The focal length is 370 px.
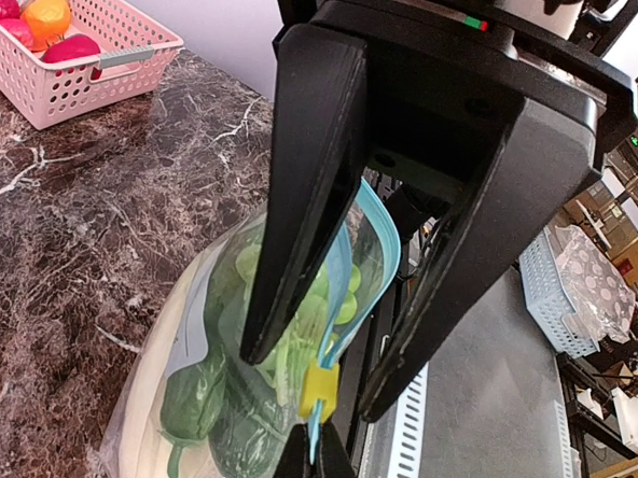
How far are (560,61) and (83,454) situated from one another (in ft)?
0.948

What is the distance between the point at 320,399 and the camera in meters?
0.087

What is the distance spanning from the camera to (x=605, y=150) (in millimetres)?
78

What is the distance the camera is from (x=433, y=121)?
10.6cm

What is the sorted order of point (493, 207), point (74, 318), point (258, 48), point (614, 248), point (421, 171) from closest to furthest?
point (493, 207), point (421, 171), point (74, 318), point (258, 48), point (614, 248)

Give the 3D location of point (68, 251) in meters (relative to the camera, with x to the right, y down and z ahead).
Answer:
(-0.200, 0.010, 0.248)

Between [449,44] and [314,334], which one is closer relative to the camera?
[449,44]

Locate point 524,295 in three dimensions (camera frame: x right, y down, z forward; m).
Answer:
(0.434, 0.118, 0.693)

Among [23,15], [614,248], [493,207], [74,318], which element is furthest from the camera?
[614,248]

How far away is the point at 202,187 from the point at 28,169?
0.184 m

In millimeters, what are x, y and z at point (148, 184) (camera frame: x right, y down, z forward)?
(-169, -55, 338)

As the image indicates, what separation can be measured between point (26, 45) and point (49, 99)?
0.121 meters

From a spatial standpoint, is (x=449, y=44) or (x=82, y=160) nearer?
(x=449, y=44)

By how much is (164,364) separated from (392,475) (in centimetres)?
24.3

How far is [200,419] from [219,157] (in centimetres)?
34.5

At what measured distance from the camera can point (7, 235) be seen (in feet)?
0.721

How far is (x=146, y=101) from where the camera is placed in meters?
0.419

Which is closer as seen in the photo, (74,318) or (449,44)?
(449,44)

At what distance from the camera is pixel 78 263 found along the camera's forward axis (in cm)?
24.8

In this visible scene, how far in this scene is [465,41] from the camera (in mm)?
69

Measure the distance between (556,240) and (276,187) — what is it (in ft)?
2.559

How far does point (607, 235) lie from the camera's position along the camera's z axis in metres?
3.361

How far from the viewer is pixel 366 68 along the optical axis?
0.075 meters
